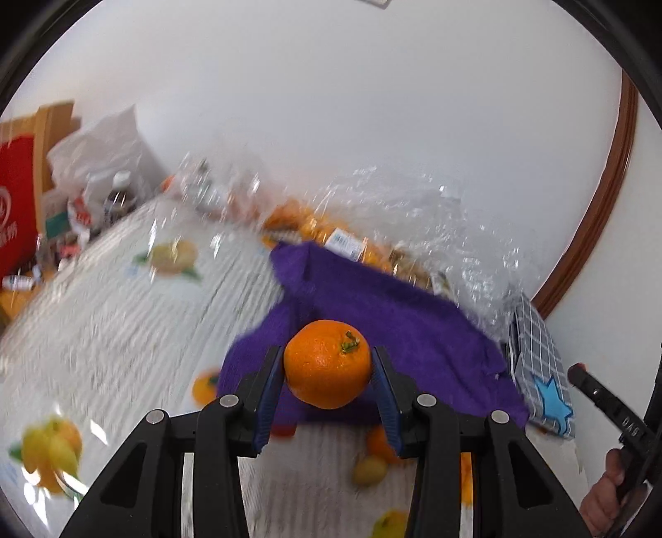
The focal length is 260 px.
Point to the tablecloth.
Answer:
(103, 331)

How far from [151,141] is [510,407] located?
0.810m

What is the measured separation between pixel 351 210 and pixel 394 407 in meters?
0.384

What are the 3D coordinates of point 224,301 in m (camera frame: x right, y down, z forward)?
(-0.102, 0.014, 0.240)

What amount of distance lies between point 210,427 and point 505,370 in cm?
39.2

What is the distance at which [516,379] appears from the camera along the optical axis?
0.316 metres

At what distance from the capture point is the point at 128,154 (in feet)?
0.962

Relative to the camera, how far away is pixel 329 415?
18.1cm

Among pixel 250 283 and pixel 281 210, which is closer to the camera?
pixel 250 283

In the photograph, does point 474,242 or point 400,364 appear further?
point 474,242

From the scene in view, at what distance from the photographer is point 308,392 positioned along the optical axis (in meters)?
0.105

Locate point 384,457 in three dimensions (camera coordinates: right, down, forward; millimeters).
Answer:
(44, 129, 158)

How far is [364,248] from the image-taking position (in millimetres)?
402

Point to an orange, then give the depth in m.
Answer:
(327,363), 0.104 m

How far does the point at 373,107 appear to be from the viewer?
374mm

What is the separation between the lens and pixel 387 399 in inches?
3.32

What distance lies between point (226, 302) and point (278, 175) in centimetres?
31.3

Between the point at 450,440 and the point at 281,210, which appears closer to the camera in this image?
the point at 450,440

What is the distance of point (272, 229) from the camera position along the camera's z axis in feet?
1.269

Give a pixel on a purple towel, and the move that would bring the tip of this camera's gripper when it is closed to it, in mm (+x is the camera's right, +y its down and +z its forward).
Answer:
[393, 327], offset (85, 17, 186)
